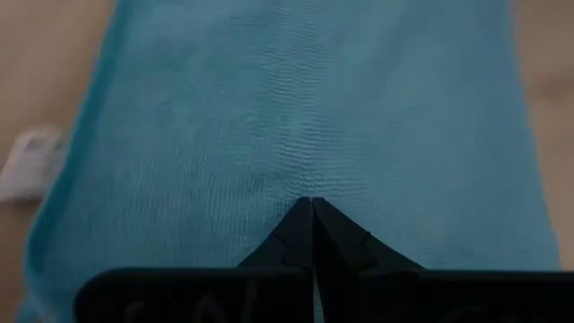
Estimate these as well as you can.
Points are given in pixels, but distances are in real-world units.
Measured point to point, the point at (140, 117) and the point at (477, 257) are 144mm apart.
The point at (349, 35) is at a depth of 132mm.
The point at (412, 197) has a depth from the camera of 119mm.
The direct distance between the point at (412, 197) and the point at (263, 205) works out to 61mm.
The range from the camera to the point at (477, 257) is 117mm.
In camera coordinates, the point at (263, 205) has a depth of 105mm.
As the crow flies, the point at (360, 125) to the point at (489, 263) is 77mm.
